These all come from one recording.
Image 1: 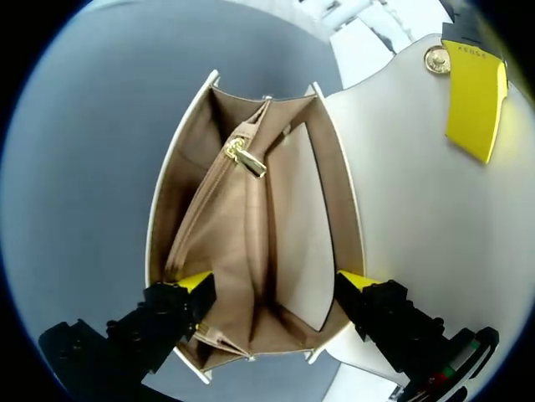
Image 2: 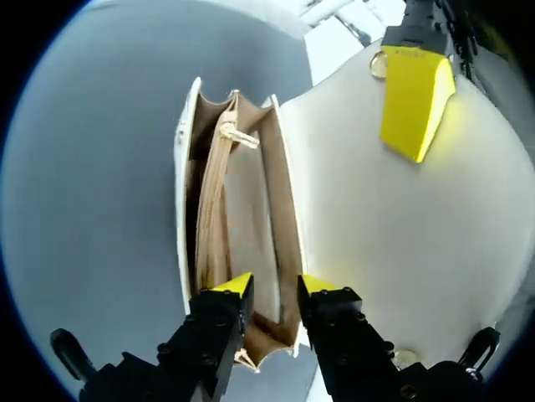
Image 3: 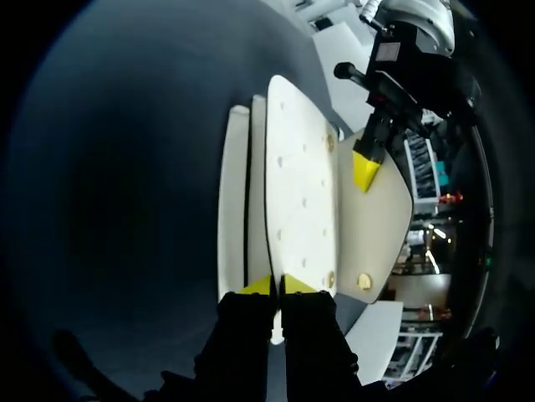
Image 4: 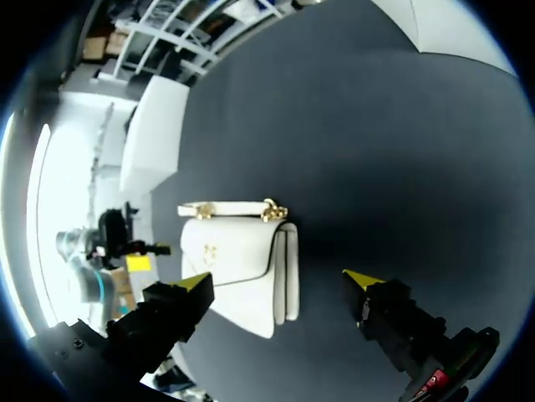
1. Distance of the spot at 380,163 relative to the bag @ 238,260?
About 7.2 inches
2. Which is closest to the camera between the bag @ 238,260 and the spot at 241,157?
The bag @ 238,260
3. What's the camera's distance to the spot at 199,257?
About 9.2 inches
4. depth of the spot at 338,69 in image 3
About 3.9 inches
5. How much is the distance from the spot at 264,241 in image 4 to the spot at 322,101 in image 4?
About 7.2 inches
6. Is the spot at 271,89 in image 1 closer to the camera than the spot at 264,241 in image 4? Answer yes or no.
No
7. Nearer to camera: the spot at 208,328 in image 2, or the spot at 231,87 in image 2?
The spot at 208,328 in image 2
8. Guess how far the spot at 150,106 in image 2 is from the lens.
About 6.0 inches
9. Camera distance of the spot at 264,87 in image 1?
About 8.7 inches
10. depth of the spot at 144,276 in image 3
About 3.4 inches
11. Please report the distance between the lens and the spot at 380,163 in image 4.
About 6.1 inches
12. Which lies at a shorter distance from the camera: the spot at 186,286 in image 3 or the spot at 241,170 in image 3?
The spot at 186,286 in image 3
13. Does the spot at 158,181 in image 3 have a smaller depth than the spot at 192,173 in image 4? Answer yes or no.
Yes
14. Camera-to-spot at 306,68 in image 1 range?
About 10.9 inches
